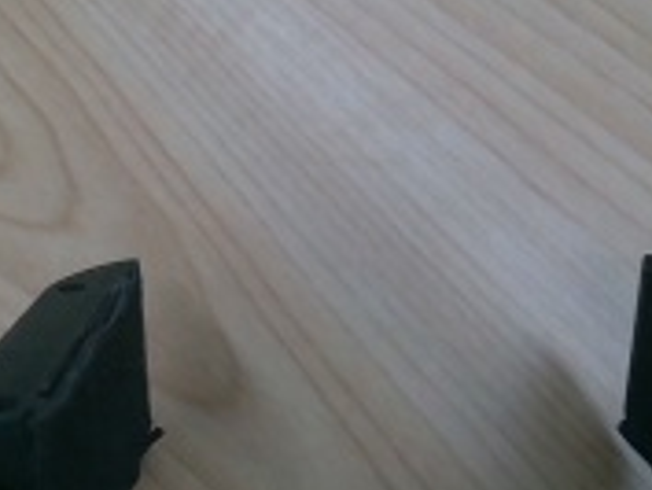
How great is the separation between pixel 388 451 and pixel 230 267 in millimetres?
37

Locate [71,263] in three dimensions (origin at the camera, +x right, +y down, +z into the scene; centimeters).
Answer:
(-3.9, 0.3, 12.4)

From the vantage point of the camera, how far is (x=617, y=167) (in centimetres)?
13.1

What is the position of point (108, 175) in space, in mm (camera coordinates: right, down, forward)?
(-35, -11, 128)

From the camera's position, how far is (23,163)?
0.128 m

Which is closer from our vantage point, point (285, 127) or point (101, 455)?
point (101, 455)

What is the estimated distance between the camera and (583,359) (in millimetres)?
123

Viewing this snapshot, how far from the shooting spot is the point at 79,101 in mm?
133

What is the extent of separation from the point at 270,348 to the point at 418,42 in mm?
58

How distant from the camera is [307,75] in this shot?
0.444ft

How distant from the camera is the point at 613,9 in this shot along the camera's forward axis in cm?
14.0

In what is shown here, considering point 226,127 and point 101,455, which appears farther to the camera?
point 226,127

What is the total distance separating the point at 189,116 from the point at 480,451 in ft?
0.230

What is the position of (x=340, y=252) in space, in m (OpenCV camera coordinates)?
(0.002, 0.001, 0.127)

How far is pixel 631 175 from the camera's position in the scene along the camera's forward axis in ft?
0.430

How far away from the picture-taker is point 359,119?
0.133 metres

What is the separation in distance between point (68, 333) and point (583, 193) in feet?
0.287

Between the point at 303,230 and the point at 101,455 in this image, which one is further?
the point at 303,230

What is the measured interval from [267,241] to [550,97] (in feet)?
0.174

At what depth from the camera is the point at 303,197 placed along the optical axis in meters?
0.129

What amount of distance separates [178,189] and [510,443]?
0.211ft
